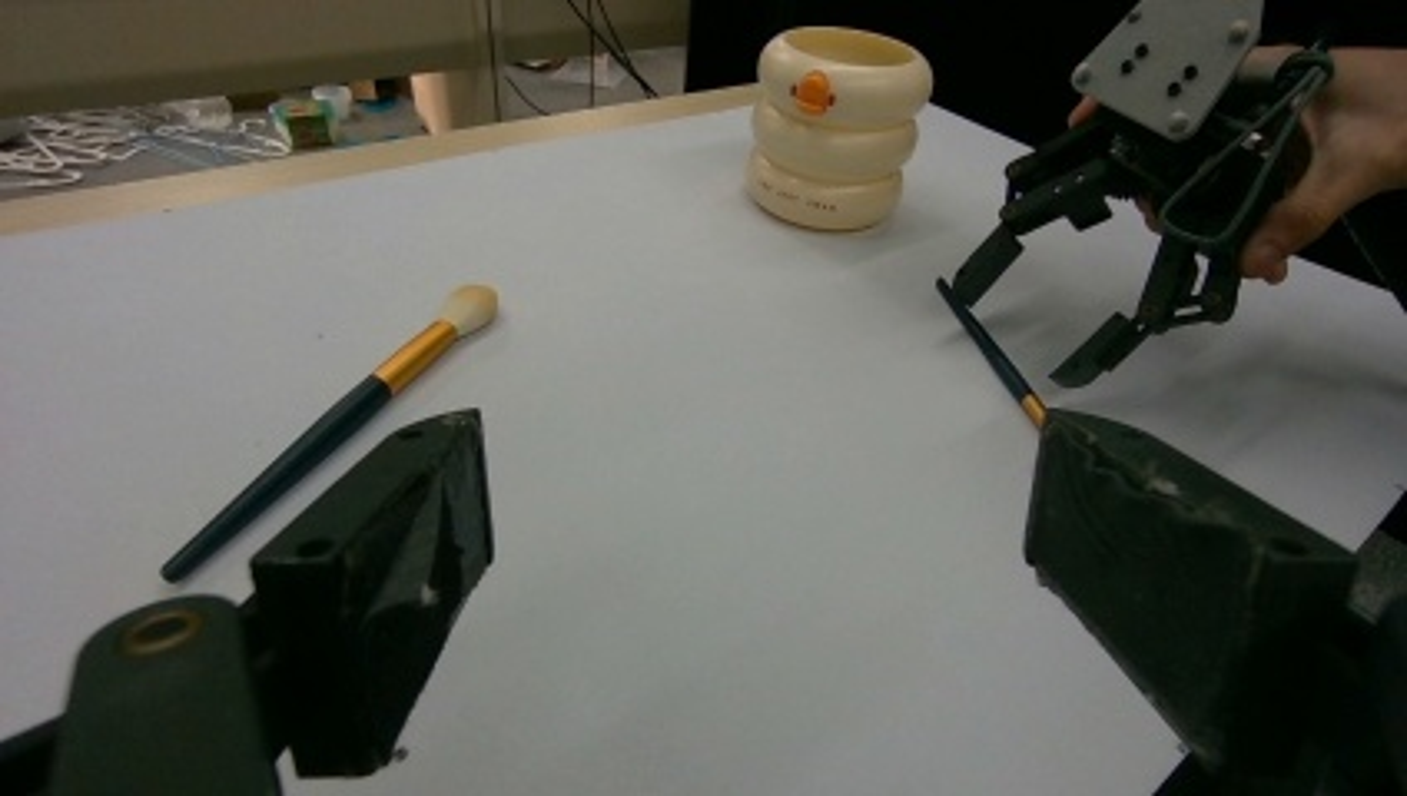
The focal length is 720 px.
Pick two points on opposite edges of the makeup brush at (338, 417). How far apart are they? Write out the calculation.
Actual size: about 17.2 cm
Opposite edges: (163, 565), (491, 290)
Size in pixels = sqrt((491 - 163)^2 + (565 - 290)^2) = 428 px
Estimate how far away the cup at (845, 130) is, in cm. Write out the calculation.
Actual size: about 9.7 cm
Opposite edges: (754, 117), (915, 140)
Size in pixels = sqrt((915 - 754)^2 + (140 - 117)^2) = 163 px
Depth = focal length * actual size / size in pixels = 720 * 9.7 / 163 = 42.8 cm
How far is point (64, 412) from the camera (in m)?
0.28
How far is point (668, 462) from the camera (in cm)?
29.1
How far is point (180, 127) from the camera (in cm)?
198.1
